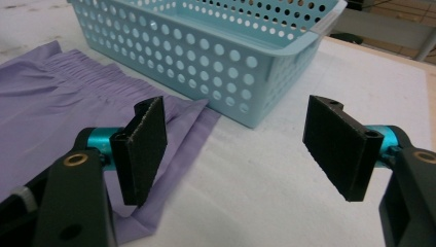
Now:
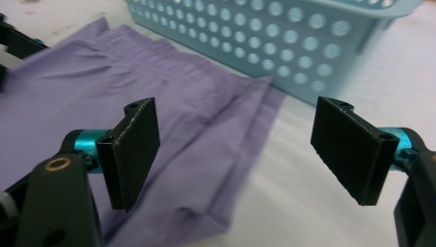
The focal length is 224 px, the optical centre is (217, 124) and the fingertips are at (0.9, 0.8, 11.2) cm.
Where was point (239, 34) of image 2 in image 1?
[179, 63]
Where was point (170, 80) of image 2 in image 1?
[112, 101]
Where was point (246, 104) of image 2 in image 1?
[181, 122]
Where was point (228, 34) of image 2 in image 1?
[171, 62]
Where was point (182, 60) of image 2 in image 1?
[126, 83]
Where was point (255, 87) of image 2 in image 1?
[192, 108]
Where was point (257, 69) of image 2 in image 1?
[196, 93]
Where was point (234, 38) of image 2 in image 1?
[176, 66]
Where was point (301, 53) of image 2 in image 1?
[227, 80]
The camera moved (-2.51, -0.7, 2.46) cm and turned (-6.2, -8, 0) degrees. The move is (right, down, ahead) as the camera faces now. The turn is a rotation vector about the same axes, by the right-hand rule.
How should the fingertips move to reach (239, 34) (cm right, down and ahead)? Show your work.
Match in image 1: (179, 63)
Lens distortion: small
With the camera's turn undone = (179, 63) rotated by (6.2, 8, 0) degrees = (210, 37)
Parallax in x = 210 - 239 = -29 px
Pixels from centre = 210 - 217 = -7 px
Depth = (focal length · move right - pixels from centre · move ahead) / parallax = (224 · (-2.51) - (-7) · 2.46) / (-29) = (-562.24 - (-17.22)) / (-29) = -545.02 / (-29) = 18.8 cm
Right of the camera = (x - centre x) · depth / focal length = (239 - 217) · 18.8 / 224 = 1.8 cm
Down from the camera = (y - centre y) · depth / focal length = (34 - 124) · 18.8 / 224 = -7.6 cm
Offset = (right, down, depth) - fingertips = (1.8, -7.6, 18.8) - (0.9, 0.8, 11.2) = (0.9, -8.4, 7.6) cm
Would closing now pinch that exact spot? no
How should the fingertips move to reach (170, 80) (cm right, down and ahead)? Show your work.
Match in image 1: (112, 101)
Lens distortion: small
With the camera's turn undone = (112, 101) rotated by (6.2, 8, 0) degrees = (147, 78)
Parallax in x = 147 - 170 = -23 px
Pixels from centre = 147 - 217 = -70 px
Depth = (focal length · move right - pixels from centre · move ahead) / parallax = (224 · (-2.51) - (-70) · 2.46) / (-23) = (-562.24 - (-172.2)) / (-23) = -390.04 / (-23) = 17.0 cm
Right of the camera = (x - centre x) · depth / focal length = (170 - 217) · 17.0 / 224 = -3.6 cm
Down from the camera = (y - centre y) · depth / focal length = (80 - 124) · 17.0 / 224 = -3.3 cm
Offset = (right, down, depth) - fingertips = (-3.6, -3.3, 17.0) - (0.9, 0.8, 11.2) = (-4.5, -4.1, 5.8) cm
Would closing now pinch that exact spot? no
